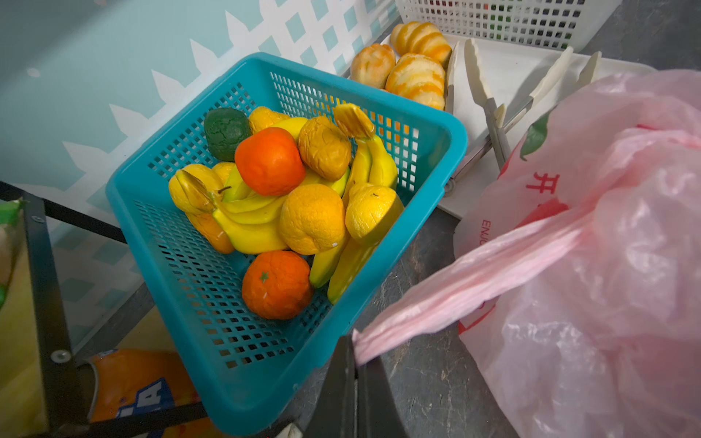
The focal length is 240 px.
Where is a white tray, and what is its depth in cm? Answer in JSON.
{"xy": [514, 66], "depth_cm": 34.9}
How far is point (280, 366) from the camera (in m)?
0.201
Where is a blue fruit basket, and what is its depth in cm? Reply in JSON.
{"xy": [249, 358], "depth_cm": 19.4}
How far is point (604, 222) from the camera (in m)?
0.078
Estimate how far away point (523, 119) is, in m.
0.302
